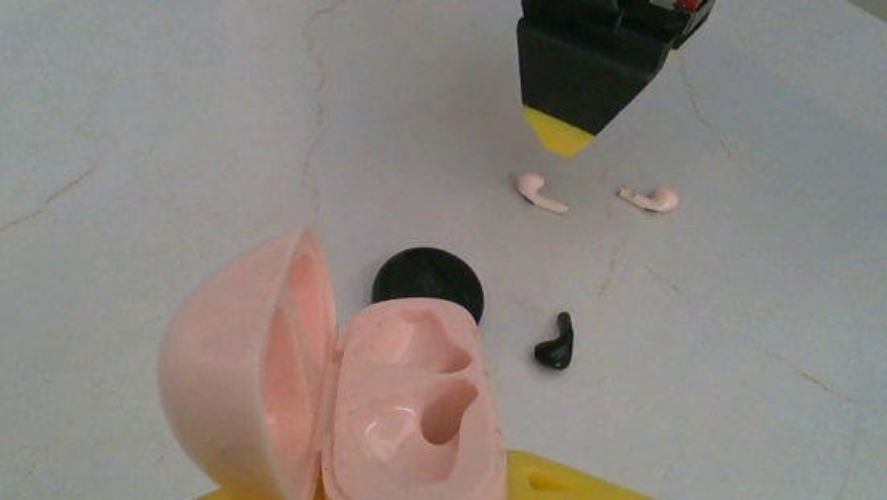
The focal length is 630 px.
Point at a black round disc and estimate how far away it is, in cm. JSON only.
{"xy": [423, 272], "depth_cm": 27.7}
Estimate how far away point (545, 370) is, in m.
0.280
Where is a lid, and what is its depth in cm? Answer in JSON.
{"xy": [248, 344], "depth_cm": 6.5}
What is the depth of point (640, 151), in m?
0.386
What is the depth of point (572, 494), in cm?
7.3
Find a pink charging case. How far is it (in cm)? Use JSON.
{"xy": [277, 405], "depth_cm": 6.9}
